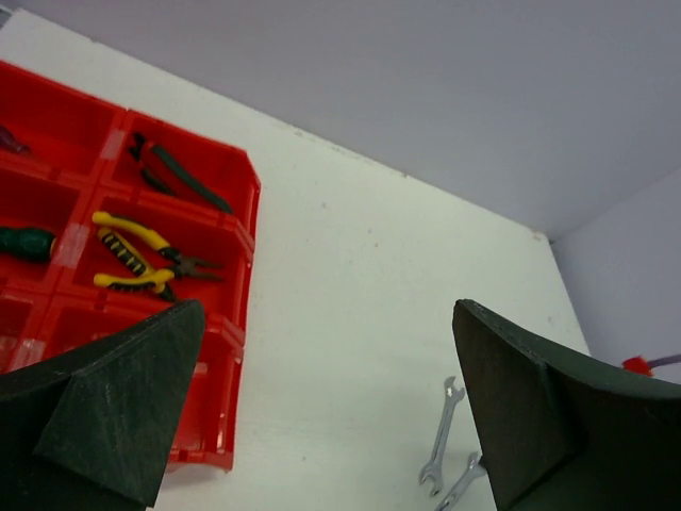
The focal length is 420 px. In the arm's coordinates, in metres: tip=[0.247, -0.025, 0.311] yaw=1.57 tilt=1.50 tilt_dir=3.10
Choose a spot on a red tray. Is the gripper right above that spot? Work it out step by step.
Red tray: at (93, 172)
Going straight down, the gripper lands at: (157, 450)
Gap right in the picture ≈ -0.129 m
Gap up in the picture ≈ 0.224 m
Picture right, in the arm's axes = (cos(yaw), sin(yaw)) = (cos(1.57), sin(1.57)) = (0.001, 1.000)
Picture up, in the arm's axes = (-sin(yaw), cos(yaw)) = (-1.000, 0.001)
Move = gap right × picture right + gap up × picture up = -0.129 × (0.001, 1.000) + 0.224 × (-1.000, 0.001) = (-0.224, -0.129) m
New position = tip + move = (0.247, -0.025) + (-0.224, -0.129) = (0.023, -0.154) m
Distance to move = √((-0.224)² + (-0.129)²) = 0.258 m
Lined up (within 0.02 m)? 0.258 ≥ 0.02, so no
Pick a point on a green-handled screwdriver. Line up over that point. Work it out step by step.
Green-handled screwdriver: at (29, 244)
Going straight down, the gripper lands at: (157, 450)
Gap right in the picture ≈ -0.159 m
Gap up in the picture ≈ 0.157 m
Picture right, in the arm's axes = (cos(yaw), sin(yaw)) = (cos(1.57), sin(1.57)) = (0.001, 1.000)
Picture up, in the arm's axes = (-sin(yaw), cos(yaw)) = (-1.000, 0.001)
Move = gap right × picture right + gap up × picture up = -0.159 × (0.001, 1.000) + 0.157 × (-1.000, 0.001) = (-0.157, -0.159) m
New position = tip + move = (0.247, -0.025) + (-0.157, -0.159) = (0.090, -0.184) m
Distance to move = √((-0.157)² + (-0.159)²) = 0.223 m
Lined up already (within 0.02 m)? 0.223 ≥ 0.02, so no
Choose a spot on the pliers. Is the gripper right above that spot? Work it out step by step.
Pliers: at (152, 279)
Going straight down, the gripper lands at: (157, 450)
Gap right in the picture ≈ -0.049 m
Gap up in the picture ≈ 0.142 m
Picture right, in the arm's axes = (cos(yaw), sin(yaw)) = (cos(1.57), sin(1.57)) = (0.001, 1.000)
Picture up, in the arm's axes = (-sin(yaw), cos(yaw)) = (-1.000, 0.001)
Move = gap right × picture right + gap up × picture up = -0.049 × (0.001, 1.000) + 0.142 × (-1.000, 0.001) = (-0.142, -0.049) m
New position = tip + move = (0.247, -0.025) + (-0.142, -0.049) = (0.105, -0.074) m
Distance to move = √((-0.142)² + (-0.049)²) = 0.150 m
Lined up (within 0.02 m)? 0.150 ≥ 0.02, so no
